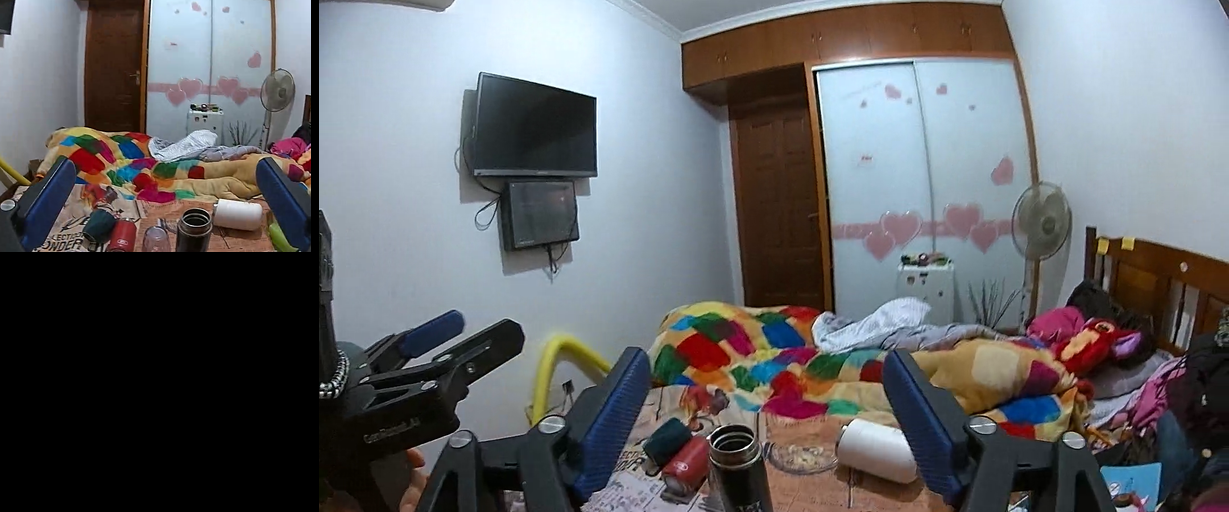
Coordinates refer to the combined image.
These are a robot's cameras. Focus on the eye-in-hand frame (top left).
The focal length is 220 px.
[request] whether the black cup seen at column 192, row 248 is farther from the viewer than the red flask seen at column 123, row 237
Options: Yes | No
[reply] No
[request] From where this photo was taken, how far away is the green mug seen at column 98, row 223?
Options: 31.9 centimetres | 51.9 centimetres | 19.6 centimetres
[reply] 51.9 centimetres
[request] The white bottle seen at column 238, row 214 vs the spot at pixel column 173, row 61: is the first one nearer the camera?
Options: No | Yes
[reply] Yes
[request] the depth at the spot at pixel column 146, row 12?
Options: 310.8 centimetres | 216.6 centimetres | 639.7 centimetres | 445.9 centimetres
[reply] 216.6 centimetres
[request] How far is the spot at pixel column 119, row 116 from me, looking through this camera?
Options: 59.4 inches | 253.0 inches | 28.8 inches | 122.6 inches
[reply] 122.6 inches
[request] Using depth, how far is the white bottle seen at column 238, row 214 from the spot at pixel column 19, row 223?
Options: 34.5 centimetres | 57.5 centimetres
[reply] 57.5 centimetres
